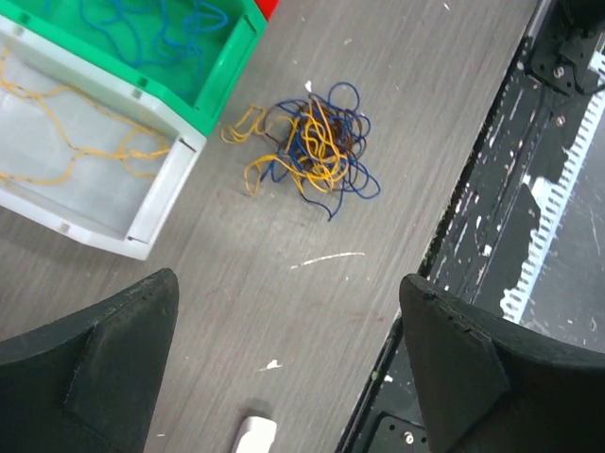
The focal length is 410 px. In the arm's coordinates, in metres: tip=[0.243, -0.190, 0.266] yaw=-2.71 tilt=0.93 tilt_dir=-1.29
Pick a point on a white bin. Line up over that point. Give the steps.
White bin: at (109, 207)
Going straight down, the gripper lands at: (241, 258)
Gap right in the image: about -0.121 m
Gap up in the image: about 0.047 m
Image right, in the arm's axes = (cos(yaw), sin(yaw)) = (cos(-2.71), sin(-2.71)) = (-0.908, -0.418)
Image up, in the arm's axes = (-sin(yaw), cos(yaw)) = (0.418, -0.908)
Move = gap right * image right + gap up * image up = -0.121 * (-0.908, -0.418) + 0.047 * (0.418, -0.908) = (0.130, 0.008) m
Goal = tip + move = (0.243, -0.190) + (0.130, 0.008) = (0.373, -0.182) m
Distance to move = sqrt(0.130^2 + 0.008^2) = 0.130 m
Lined up before the move (within 0.02 m)? 0.130 >= 0.02, so no
